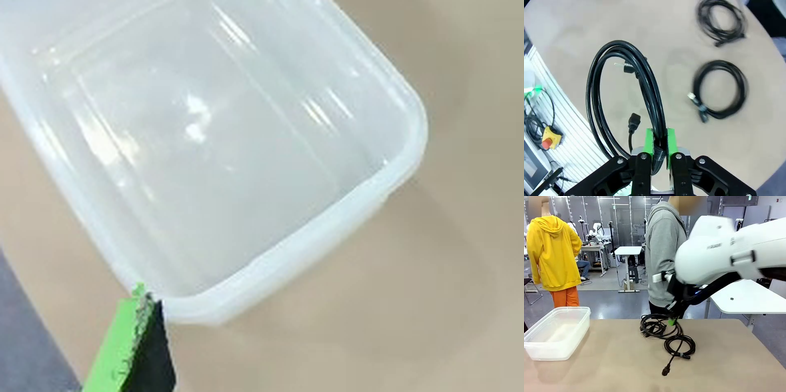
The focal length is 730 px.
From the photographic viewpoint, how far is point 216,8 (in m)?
0.612

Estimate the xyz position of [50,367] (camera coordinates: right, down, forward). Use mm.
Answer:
(-426, 344, 1398)

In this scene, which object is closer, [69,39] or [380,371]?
[380,371]

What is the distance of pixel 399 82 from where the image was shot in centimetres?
44.4

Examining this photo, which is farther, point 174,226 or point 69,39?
point 69,39

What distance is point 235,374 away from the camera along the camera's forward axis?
494 mm

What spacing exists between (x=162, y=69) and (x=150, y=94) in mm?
27

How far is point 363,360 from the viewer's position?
49.0 centimetres

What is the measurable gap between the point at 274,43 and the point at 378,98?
0.444 feet

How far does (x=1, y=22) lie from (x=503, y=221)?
0.409m

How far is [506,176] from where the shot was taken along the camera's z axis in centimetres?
53.4

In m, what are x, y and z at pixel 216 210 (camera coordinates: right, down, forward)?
(-0.033, 0.011, 0.537)

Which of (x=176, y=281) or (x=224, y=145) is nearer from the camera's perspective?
(x=176, y=281)

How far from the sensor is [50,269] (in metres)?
0.536

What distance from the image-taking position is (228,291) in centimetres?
39.6

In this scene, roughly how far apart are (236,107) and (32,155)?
17.3 cm

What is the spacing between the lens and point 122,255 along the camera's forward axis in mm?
410

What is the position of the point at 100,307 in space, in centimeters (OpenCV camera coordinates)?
(-11.8, 8.1, 52.0)

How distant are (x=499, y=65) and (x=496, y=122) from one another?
5.7 centimetres

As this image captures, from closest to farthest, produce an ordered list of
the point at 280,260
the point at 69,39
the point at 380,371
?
the point at 280,260
the point at 380,371
the point at 69,39

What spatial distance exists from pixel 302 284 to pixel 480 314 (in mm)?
128

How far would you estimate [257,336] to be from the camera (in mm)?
504

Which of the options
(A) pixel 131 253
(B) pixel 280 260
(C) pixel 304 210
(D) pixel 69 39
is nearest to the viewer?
(B) pixel 280 260
